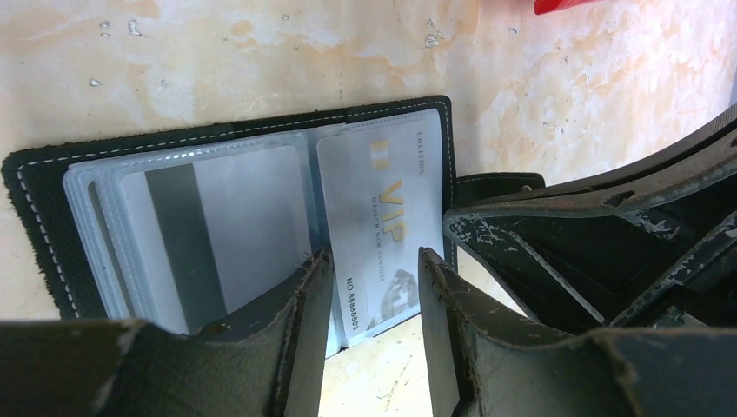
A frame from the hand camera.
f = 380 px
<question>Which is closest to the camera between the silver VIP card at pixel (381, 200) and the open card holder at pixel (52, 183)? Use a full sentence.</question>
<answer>Between the open card holder at pixel (52, 183) and the silver VIP card at pixel (381, 200), the nearer to the camera turns out to be the open card holder.</answer>
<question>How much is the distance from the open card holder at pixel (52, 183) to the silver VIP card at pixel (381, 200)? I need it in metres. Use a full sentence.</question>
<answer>The real-world distance between the open card holder at pixel (52, 183) and the silver VIP card at pixel (381, 200) is approximately 0.108 metres.</answer>
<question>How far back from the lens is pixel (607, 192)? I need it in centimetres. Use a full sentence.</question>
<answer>Along the camera's viewing axis, pixel (607, 192) is 12.7 centimetres out.</answer>
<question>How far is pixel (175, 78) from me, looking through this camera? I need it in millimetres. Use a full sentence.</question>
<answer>From where the picture was taken, pixel (175, 78) is about 114 millimetres away.</answer>
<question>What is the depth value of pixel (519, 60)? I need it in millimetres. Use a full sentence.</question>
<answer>The distance from the camera to pixel (519, 60) is 202 millimetres.</answer>
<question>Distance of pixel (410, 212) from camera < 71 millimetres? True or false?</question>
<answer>false</answer>
